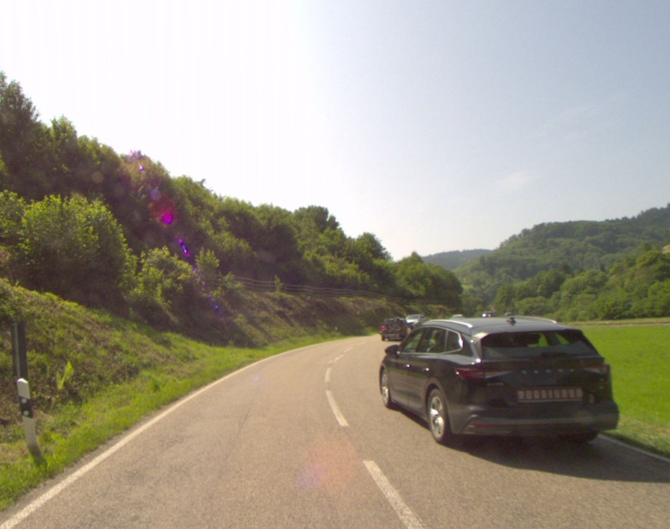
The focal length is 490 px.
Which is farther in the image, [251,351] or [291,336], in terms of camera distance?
[291,336]

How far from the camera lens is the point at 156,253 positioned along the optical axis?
2914 centimetres

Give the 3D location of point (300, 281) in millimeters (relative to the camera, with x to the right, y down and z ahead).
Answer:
(-4152, 1814, 52821)

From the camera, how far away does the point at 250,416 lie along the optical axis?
8.73 meters

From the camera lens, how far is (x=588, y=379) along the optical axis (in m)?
4.52

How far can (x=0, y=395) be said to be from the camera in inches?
270

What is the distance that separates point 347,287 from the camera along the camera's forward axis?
59.3 meters

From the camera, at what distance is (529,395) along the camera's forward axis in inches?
179

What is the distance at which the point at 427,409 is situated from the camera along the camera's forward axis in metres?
6.92

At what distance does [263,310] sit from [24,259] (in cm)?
2126

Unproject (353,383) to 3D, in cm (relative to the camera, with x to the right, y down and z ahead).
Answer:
(36, 310, 1301)

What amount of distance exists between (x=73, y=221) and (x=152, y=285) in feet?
24.5

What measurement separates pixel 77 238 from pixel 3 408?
1158 centimetres

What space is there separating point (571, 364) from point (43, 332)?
9424 mm

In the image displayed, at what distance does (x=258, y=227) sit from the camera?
178 ft

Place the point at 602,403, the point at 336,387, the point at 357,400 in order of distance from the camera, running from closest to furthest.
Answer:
the point at 602,403
the point at 357,400
the point at 336,387

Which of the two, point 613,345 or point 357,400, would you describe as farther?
point 357,400

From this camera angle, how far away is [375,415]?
8560mm

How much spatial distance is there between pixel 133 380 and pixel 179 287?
56.2ft

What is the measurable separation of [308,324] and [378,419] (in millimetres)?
32887

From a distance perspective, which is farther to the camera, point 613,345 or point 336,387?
point 336,387

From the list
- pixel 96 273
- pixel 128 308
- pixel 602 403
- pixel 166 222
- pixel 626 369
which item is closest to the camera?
pixel 602 403

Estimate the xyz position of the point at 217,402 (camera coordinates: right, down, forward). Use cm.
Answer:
(-264, 301, 1035)
